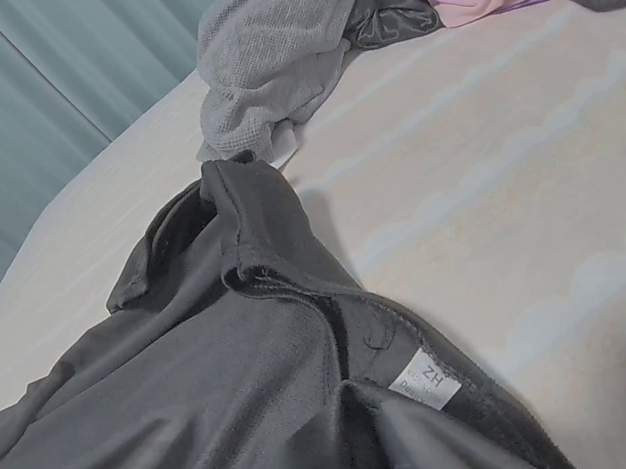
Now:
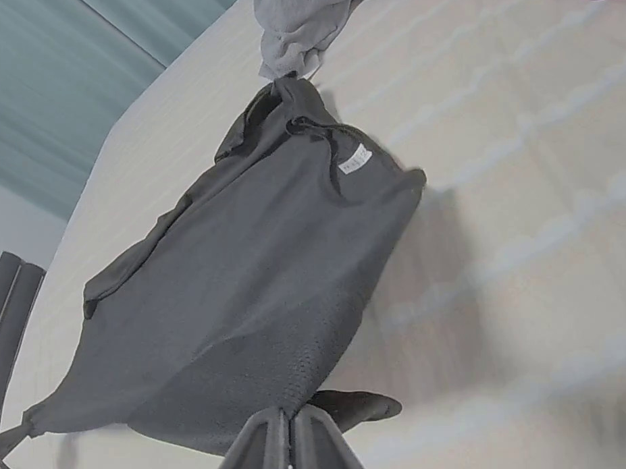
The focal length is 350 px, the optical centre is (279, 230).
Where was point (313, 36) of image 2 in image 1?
[287, 98]
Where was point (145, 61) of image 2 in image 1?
[92, 135]
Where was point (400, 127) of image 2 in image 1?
[534, 315]
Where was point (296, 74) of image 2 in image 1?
[254, 158]
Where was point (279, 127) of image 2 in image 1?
[213, 265]
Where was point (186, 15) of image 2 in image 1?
[140, 89]
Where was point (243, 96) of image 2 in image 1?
[176, 190]
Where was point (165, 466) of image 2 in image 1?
out of view
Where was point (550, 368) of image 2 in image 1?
out of view
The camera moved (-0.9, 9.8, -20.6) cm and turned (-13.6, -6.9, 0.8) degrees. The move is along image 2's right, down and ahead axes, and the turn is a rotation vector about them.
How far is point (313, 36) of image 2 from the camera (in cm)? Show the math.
Match in image 1: (287, 98)
Lens distortion: too large to triangulate
Depth ≈ 46.6 cm
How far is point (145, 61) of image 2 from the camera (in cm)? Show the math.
Match in image 1: (92, 135)
Lens distortion: too large to triangulate
Depth ≈ 162.3 cm
